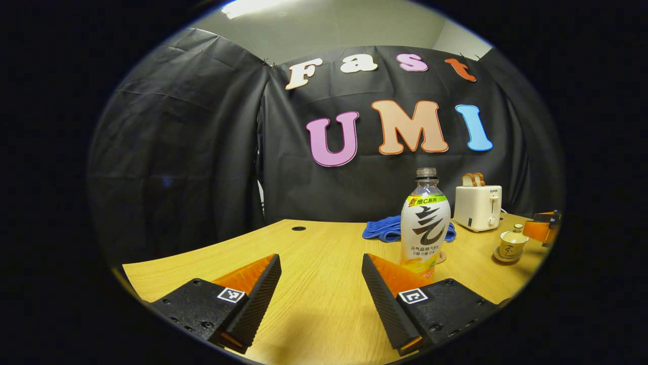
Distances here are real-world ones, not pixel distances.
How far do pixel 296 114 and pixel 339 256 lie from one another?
0.950m

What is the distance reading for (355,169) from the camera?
0.809 metres

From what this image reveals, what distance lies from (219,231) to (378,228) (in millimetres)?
771

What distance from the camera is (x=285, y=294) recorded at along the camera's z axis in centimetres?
20.4

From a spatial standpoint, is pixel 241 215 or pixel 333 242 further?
pixel 241 215

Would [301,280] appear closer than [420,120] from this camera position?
Yes

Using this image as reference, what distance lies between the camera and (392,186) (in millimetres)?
743

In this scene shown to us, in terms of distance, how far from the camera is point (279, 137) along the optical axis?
3.114 feet

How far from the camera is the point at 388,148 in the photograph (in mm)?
737

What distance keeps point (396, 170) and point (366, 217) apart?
30.7 cm

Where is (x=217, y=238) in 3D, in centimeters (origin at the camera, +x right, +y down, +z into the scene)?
(-57.1, 32.1, 67.5)

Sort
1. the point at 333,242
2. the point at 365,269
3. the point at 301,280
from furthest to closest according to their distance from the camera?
1. the point at 333,242
2. the point at 301,280
3. the point at 365,269

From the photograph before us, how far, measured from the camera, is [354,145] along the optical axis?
0.812 meters

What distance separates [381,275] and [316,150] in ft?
2.803

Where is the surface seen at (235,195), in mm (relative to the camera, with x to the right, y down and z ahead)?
(-499, 70, 802)

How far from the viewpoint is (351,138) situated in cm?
81.7

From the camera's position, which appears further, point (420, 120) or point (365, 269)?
point (420, 120)

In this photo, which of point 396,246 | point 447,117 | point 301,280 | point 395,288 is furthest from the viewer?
point 447,117

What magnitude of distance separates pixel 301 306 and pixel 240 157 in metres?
0.906

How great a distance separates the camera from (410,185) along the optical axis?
27.90 inches

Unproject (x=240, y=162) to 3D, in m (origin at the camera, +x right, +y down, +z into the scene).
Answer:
(-0.494, -0.148, 0.846)

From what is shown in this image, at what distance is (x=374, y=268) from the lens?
0.113 metres

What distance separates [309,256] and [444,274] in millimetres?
313
